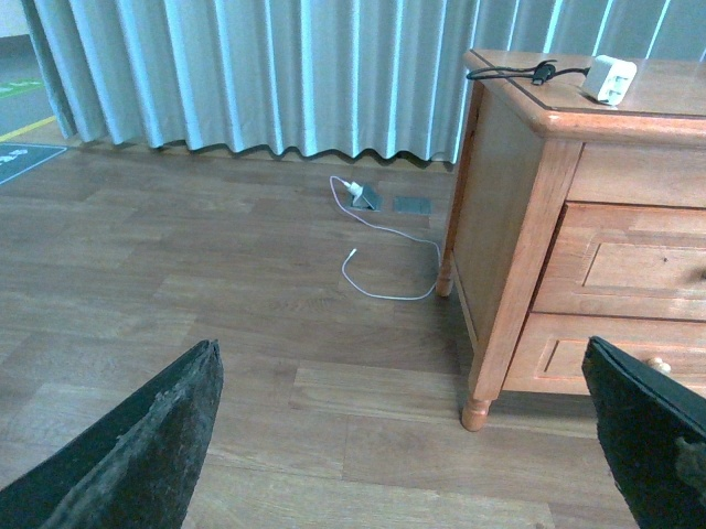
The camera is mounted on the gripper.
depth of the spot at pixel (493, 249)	64 cm
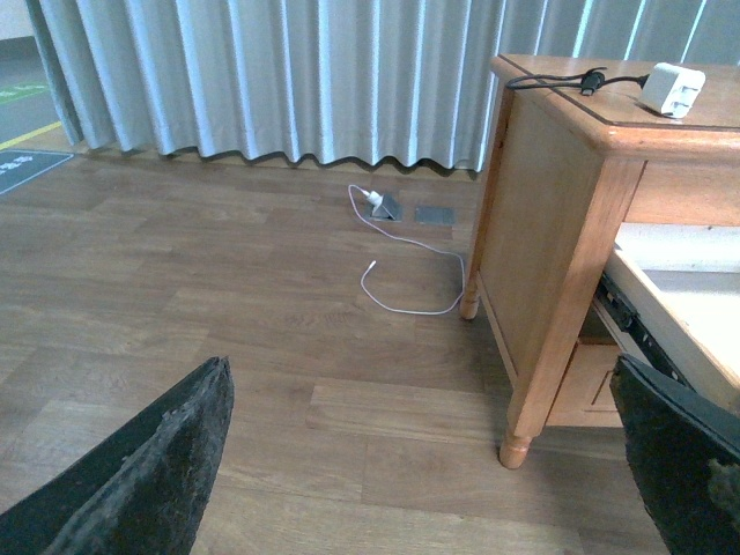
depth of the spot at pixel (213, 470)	9 cm
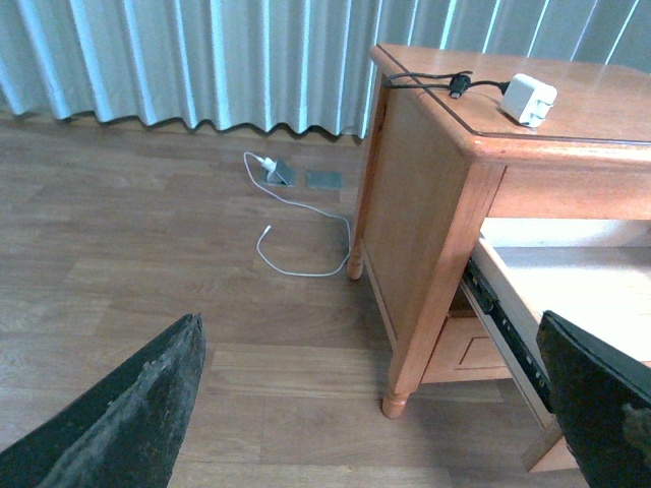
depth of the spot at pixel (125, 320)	83 cm
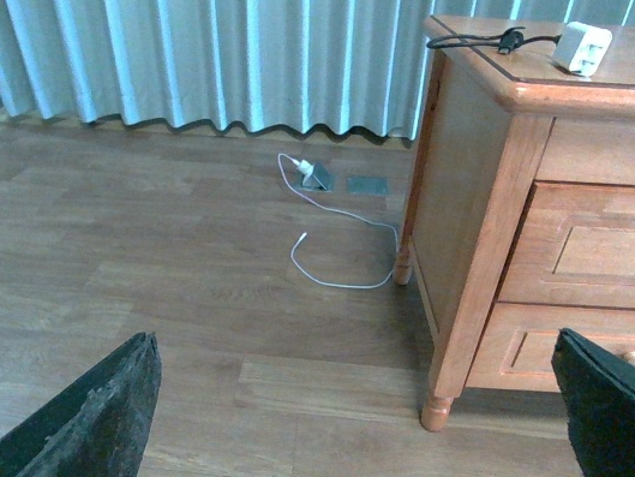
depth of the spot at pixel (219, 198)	132 cm
